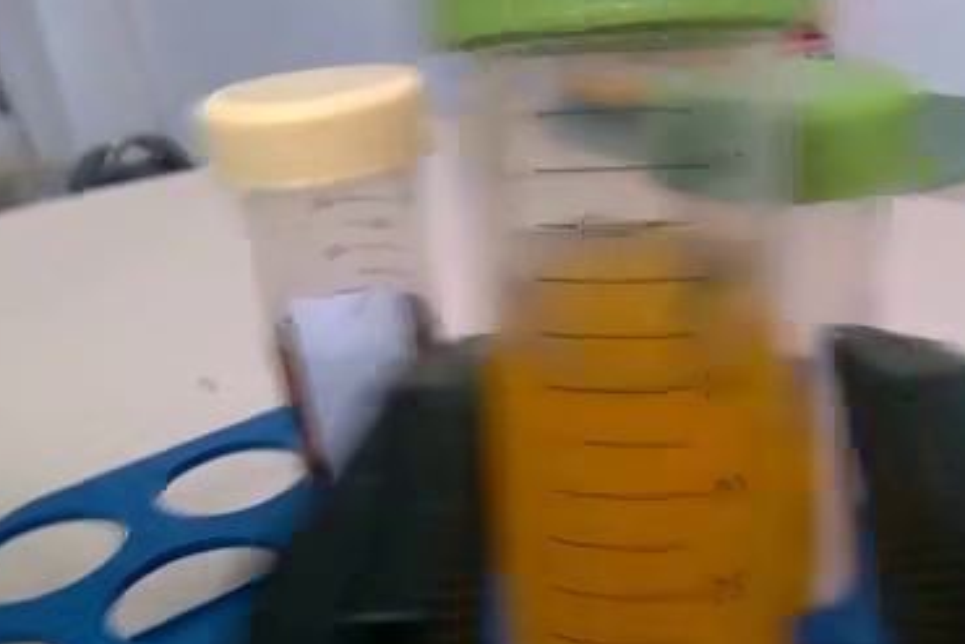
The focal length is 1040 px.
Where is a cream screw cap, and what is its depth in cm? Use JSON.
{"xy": [314, 129], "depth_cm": 14.0}
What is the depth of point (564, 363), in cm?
9.7
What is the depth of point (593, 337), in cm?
9.5
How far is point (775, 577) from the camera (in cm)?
11.1
